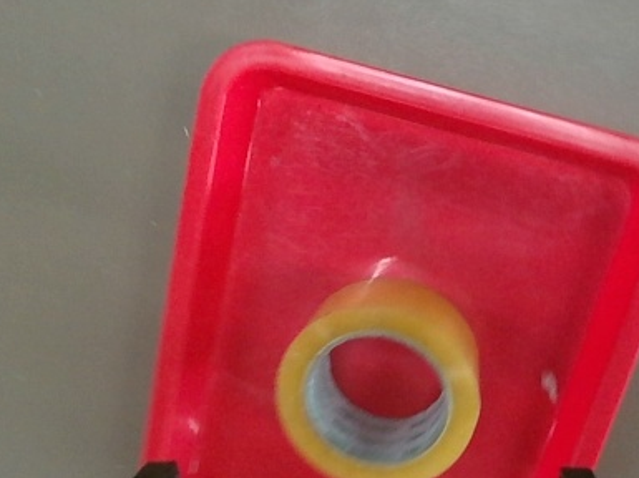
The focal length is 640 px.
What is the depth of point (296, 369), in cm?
35.1
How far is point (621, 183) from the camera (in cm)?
35.1
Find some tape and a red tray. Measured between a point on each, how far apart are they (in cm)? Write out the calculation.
Tape: at (364, 448), depth: about 37.4 cm
Red tray: at (337, 171), depth: about 37.1 cm
Offset in the image plane: about 16.2 cm
Depth offset = 37.4 - 37.1 = 0.3 cm
Total distance = sqrt(offset in the image plane^2 + depth offset^2) = sqrt(16.2^2 + 0.3^2) = 16.2 cm
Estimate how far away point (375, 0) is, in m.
0.346
